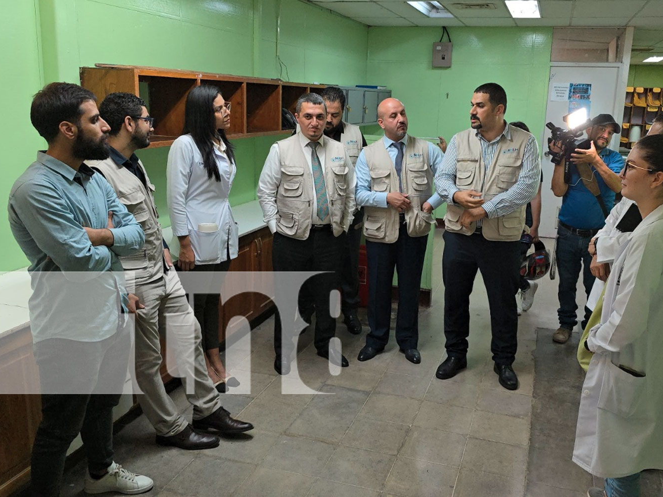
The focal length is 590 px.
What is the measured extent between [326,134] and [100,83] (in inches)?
60.9

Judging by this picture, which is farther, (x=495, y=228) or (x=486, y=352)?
(x=486, y=352)

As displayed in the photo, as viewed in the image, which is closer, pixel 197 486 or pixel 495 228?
pixel 197 486

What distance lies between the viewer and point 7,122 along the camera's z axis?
2.81 meters

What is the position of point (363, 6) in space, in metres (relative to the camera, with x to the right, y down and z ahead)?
(0.33, -2.49, 6.11)

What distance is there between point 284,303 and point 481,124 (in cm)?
170

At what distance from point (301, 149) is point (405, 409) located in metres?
1.59

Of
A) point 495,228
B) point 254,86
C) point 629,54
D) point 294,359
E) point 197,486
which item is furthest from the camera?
point 629,54

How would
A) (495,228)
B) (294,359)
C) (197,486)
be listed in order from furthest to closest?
(294,359), (495,228), (197,486)

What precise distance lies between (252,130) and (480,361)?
2376 mm

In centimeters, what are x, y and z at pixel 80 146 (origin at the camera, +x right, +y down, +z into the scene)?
(-84, -34, 202)

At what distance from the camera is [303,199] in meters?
3.46

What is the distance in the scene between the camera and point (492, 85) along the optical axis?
10.6 feet

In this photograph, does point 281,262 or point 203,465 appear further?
point 281,262

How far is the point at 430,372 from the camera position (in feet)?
12.2

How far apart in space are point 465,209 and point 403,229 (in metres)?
0.50

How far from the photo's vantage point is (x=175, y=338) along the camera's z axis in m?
2.83

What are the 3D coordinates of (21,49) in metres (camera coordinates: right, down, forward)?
(-1.47, -0.94, 2.85)

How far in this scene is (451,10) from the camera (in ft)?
20.4

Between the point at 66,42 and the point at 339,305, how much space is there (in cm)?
235

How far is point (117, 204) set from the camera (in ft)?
7.50

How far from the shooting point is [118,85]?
3.09 metres

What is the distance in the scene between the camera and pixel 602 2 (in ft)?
17.5
